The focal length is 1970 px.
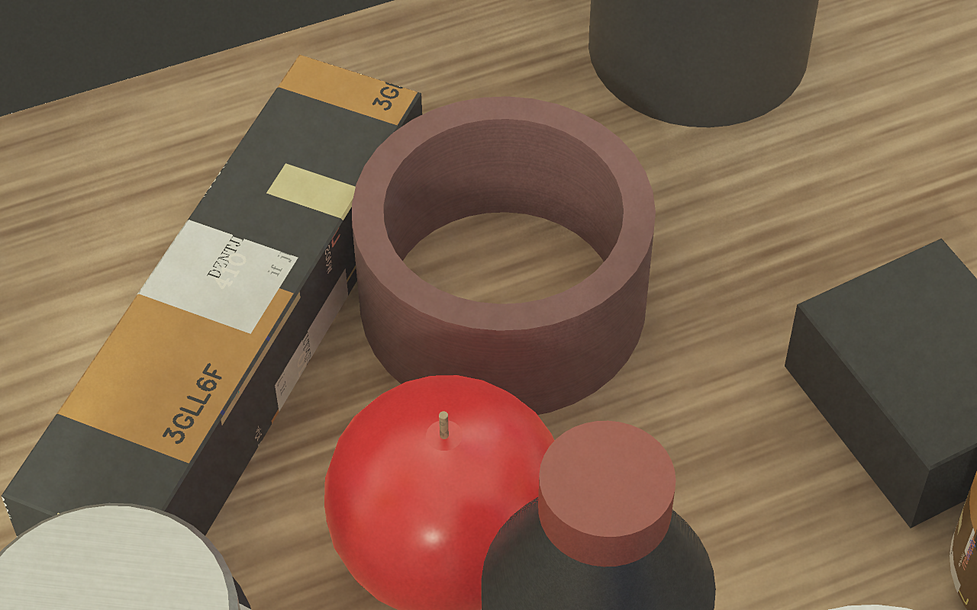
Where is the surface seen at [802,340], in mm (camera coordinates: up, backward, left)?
(-11, -622, -99)

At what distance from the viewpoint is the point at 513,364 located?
60.7 cm

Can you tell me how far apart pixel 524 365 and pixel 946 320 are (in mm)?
132

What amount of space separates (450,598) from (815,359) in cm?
14.7

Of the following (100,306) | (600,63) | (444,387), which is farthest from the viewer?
(600,63)

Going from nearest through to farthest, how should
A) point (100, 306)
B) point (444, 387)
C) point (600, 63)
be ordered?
point (444, 387) → point (100, 306) → point (600, 63)

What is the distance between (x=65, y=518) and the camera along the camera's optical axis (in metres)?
0.482

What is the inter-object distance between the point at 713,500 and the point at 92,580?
0.217 metres

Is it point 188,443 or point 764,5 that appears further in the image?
point 764,5

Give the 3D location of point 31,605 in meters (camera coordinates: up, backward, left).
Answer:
(-0.072, -0.468, 0.109)

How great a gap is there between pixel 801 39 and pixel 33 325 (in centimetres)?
28.3

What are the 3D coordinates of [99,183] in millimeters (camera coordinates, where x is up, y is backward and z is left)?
(43, -691, 137)

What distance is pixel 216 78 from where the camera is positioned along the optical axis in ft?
2.367

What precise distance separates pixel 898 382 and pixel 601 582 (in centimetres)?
19.0

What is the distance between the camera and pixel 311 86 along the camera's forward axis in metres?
0.665

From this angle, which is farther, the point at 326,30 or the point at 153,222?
the point at 326,30

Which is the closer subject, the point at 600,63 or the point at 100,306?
the point at 100,306

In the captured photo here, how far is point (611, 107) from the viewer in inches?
28.04

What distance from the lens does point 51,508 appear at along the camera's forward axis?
56.5cm

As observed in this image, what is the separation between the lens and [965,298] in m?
0.616

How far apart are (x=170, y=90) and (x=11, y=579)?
285 millimetres

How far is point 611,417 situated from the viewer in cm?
63.1

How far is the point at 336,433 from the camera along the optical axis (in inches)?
24.72
